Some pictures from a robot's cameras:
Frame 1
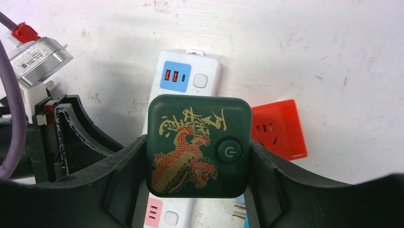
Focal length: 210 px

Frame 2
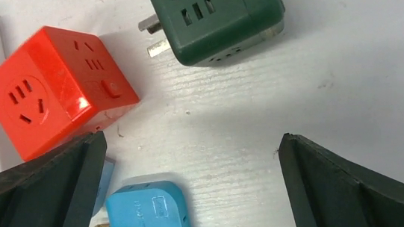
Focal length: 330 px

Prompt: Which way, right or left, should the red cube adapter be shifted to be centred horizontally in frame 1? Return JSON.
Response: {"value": "left"}

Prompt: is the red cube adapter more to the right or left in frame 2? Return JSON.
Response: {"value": "left"}

